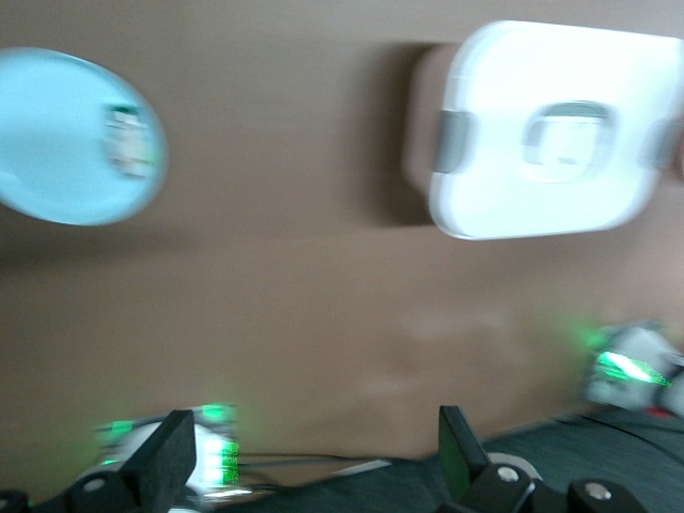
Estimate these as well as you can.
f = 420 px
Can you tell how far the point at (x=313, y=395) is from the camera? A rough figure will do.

76 cm

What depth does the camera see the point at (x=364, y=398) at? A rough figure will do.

80 cm

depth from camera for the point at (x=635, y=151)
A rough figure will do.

54 cm

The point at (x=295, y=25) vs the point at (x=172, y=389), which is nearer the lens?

The point at (x=295, y=25)

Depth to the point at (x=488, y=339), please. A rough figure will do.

84 cm

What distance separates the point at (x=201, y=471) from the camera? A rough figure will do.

65 cm

